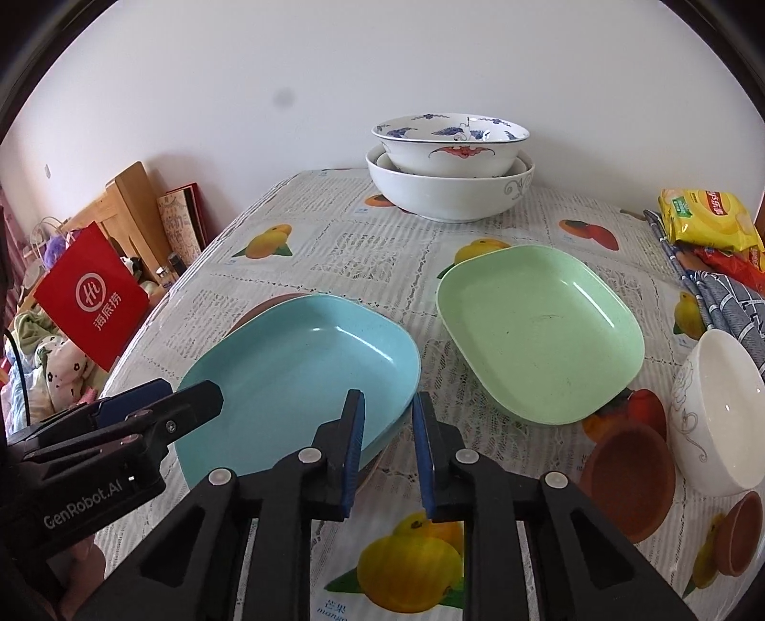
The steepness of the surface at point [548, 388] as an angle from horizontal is 0 degrees.
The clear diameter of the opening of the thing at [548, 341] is 14.3 centimetres.
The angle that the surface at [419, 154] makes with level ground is 76 degrees.
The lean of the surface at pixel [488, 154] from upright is 21 degrees.
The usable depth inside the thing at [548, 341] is 2.7 centimetres.
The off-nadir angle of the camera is 43 degrees.
